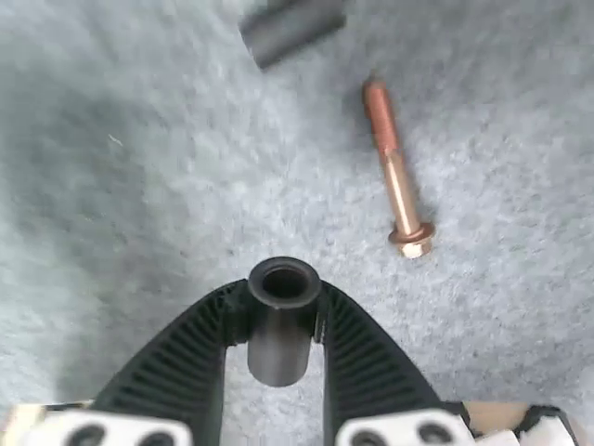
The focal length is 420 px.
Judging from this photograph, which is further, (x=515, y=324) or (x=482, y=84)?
(x=515, y=324)

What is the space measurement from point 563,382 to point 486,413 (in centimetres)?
4.5

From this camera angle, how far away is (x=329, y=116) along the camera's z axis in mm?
172

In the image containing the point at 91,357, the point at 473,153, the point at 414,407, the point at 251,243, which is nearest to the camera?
the point at 414,407

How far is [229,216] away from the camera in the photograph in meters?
0.19

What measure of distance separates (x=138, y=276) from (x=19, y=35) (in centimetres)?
11.2

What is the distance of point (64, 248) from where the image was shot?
0.659ft

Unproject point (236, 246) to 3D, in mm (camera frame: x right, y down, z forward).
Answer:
(-33, 11, 199)

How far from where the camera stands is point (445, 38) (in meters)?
0.16

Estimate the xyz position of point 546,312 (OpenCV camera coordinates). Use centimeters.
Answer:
(12.1, 4.5, 21.1)

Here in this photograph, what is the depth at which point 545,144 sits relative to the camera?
17.6 cm

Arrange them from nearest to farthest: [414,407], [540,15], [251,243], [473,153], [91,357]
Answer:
[414,407] → [540,15] → [473,153] → [251,243] → [91,357]

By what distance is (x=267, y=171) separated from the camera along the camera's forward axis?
0.18 meters

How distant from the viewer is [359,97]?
0.552 ft

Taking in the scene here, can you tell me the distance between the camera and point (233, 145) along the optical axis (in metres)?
0.18

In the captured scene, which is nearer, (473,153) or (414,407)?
(414,407)

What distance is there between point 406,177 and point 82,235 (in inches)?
5.96

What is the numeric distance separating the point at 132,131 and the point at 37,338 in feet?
0.43

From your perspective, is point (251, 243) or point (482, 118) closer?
point (482, 118)

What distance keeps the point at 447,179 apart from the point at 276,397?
0.15 metres

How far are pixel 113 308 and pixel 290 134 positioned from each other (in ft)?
0.42

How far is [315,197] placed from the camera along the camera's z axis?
0.19m

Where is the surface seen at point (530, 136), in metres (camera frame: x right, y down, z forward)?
(0.093, -0.036, 0.174)
